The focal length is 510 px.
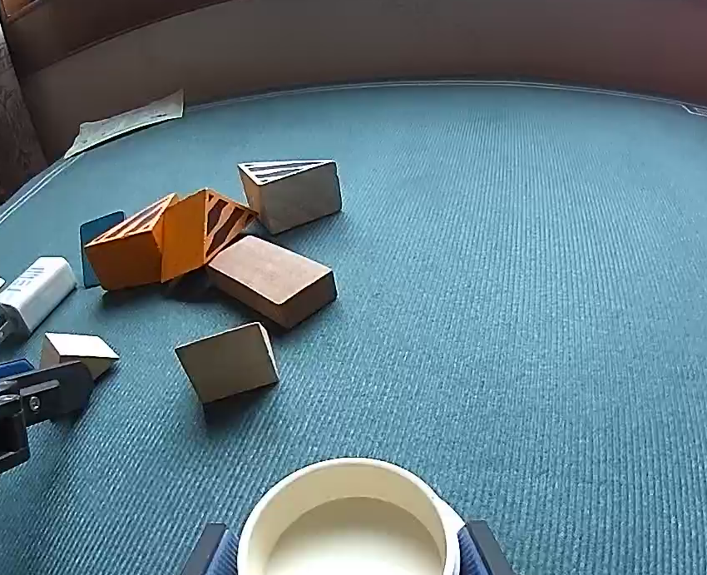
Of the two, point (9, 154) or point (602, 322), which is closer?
point (602, 322)

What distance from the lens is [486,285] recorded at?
208 mm

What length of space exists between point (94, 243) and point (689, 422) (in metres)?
0.268

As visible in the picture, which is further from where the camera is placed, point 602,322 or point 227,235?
point 227,235

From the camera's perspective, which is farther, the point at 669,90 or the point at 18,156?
the point at 18,156

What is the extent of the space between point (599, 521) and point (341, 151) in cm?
29.5

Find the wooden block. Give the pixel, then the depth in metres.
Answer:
[79, 354], 0.186 metres

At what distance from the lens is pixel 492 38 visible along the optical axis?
0.494 m

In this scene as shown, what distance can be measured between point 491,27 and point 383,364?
45.9 centimetres

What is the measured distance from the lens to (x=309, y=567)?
10.6 cm

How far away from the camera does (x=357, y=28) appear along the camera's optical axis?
52.5 cm

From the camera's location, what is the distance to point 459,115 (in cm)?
39.4

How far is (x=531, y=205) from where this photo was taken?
0.854 ft

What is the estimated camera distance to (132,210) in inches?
13.26

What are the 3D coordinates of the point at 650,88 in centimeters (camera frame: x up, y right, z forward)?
(23.4, 31.4, 46.2)

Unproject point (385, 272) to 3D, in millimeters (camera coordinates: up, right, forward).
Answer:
(7, 14, 225)

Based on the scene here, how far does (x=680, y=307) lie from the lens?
0.183 metres

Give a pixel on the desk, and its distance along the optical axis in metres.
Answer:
(597,316), 0.185 metres

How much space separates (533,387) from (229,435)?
102mm
